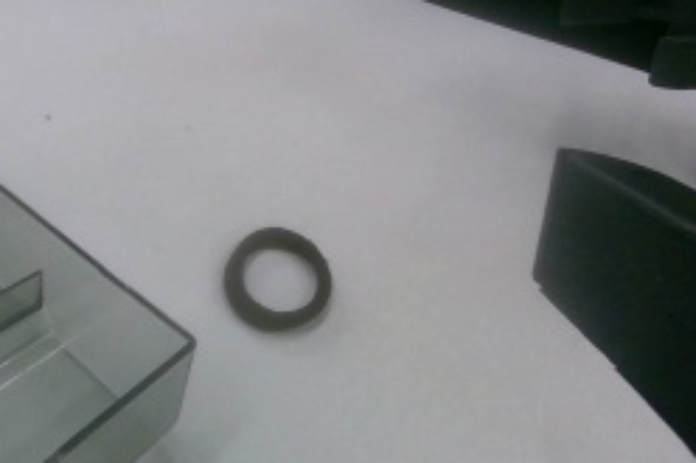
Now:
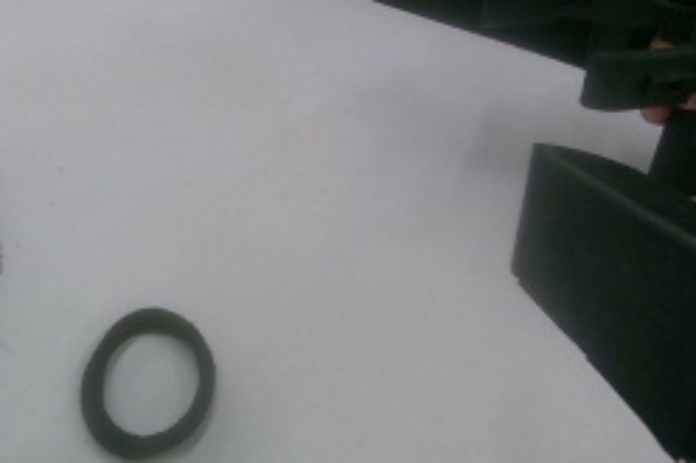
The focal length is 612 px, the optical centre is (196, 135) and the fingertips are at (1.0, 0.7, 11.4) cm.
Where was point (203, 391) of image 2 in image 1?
[322, 290]
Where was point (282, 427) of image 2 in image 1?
[388, 323]
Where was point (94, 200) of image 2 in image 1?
[218, 149]
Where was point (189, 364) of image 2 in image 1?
[309, 272]
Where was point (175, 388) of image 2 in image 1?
[299, 285]
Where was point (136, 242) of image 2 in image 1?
[257, 182]
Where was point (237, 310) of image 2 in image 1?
[346, 238]
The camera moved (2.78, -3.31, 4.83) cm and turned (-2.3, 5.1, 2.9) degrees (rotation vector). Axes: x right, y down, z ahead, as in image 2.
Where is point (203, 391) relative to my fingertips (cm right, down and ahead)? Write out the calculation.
In image 1: (322, 290)
Lens distortion: small
Without the rotation = (322, 290) rotated by (2.3, -5.1, -2.9) degrees = (272, 257)
Disparity in y = 257 - 391 = -134 px
Pixels from centre = 257 - 135 = 122 px
Depth = (focal length * move down - pixels from centre * move ahead) / disparity = (612 * (-3.31) - 122 * 4.83) / (-134) = (-2025.72 - 589.26) / (-134) = -2614.98 / (-134) = 19.5 cm
Right of the camera = (x - centre x) * depth / focal length = (203 - 196) * 19.5 / 612 = 0.2 cm
Down from the camera = (y - centre y) * depth / focal length = (391 - 135) * 19.5 / 612 = 8.2 cm
Offset = (right, down, depth) - fingertips = (0.2, 8.2, 19.5) - (1.0, 0.7, 11.4) = (-0.8, 7.5, 8.1) cm
Between the fingers? no
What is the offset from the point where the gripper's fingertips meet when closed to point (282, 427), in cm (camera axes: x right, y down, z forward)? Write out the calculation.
In image 1: (388, 323)
Lens distortion: small
Without the rotation = (388, 323) rotated by (2.3, -5.1, -2.9) degrees = (336, 284)
Disparity in y = 284 - 427 = -143 px
Pixels from centre = 284 - 135 = 149 px
Depth = (focal length * move down - pixels from centre * move ahead) / disparity = (612 * (-3.31) - 149 * 4.83) / (-143) = (-2025.72 - 719.67) / (-143) = -2745.39 / (-143) = 19.2 cm
Right of the camera = (x - centre x) * depth / focal length = (282 - 196) * 19.2 / 612 = 2.7 cm
Down from the camera = (y - centre y) * depth / focal length = (427 - 135) * 19.2 / 612 = 9.2 cm
Offset = (right, down, depth) - fingertips = (2.7, 9.2, 19.2) - (1.0, 0.7, 11.4) = (1.7, 8.5, 7.8) cm
Between the fingers? no
